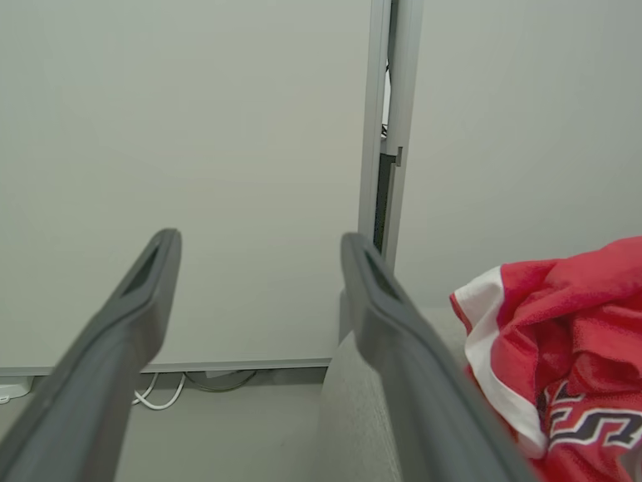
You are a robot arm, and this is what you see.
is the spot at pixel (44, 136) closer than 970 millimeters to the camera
Yes
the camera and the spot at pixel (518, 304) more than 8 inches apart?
Yes
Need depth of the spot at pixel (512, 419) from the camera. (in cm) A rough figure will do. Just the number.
27
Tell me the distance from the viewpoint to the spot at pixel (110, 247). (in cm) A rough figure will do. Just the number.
69
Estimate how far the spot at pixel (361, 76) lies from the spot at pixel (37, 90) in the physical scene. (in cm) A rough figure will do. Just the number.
51
